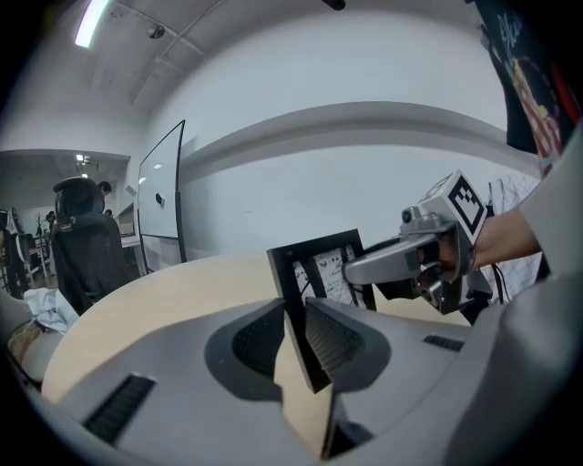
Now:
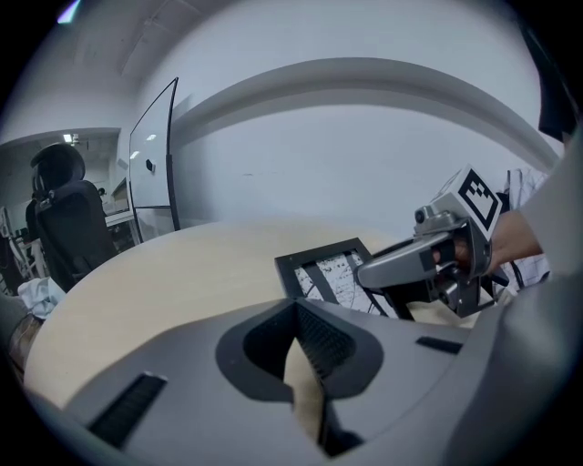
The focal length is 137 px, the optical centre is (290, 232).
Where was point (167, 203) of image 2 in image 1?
[174, 236]
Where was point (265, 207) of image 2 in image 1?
[264, 241]
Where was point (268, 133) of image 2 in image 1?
[264, 176]
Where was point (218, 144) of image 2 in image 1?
[221, 183]
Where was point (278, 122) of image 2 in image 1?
[273, 166]
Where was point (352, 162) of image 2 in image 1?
[338, 199]
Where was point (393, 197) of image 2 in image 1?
[378, 226]
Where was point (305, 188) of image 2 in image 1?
[298, 224]
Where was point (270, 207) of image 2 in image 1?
[268, 242]
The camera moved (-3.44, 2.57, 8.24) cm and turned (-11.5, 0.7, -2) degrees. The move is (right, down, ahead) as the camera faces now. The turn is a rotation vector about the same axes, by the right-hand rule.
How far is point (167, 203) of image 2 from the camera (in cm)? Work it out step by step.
Match in image 1: (174, 236)
Lens distortion: too large to triangulate
Depth by eye ≈ 68.6 cm
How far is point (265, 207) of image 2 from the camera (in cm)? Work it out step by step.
Match in image 1: (264, 241)
Lens distortion: small
Without the rotation = (264, 241) rotated by (11.5, -0.7, 2) degrees = (262, 212)
Parallax in y = 212 - 207 = 5 px, too small to triangulate
Depth by eye ≈ 79.0 cm
